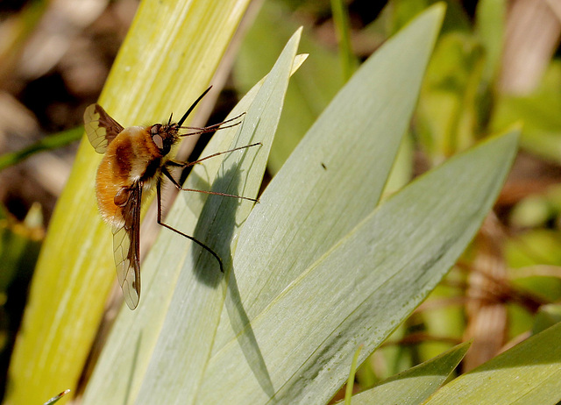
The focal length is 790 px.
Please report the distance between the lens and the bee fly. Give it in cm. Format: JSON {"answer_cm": 8.3}
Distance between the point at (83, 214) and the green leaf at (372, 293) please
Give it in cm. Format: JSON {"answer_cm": 4.0}
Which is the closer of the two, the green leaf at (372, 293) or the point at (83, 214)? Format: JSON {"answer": "green leaf at (372, 293)"}
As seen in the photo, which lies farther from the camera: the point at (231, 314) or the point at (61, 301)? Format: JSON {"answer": "point at (61, 301)"}
